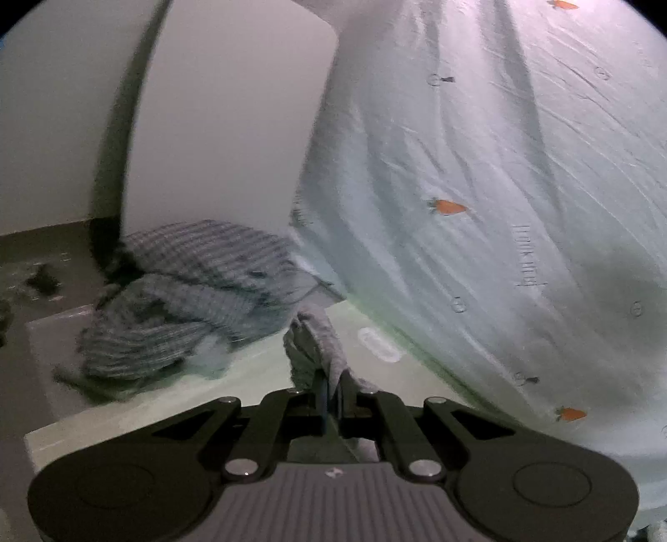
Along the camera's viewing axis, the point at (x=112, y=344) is 0.256 metres out.
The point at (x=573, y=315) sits 0.414 metres from the camera.
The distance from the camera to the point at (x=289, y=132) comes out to 0.532 metres.
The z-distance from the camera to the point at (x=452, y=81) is 0.417 metres.
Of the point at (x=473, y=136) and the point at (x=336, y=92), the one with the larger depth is the point at (x=336, y=92).
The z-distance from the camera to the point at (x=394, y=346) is 0.579 metres.
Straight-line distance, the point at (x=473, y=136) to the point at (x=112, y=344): 0.601 metres.
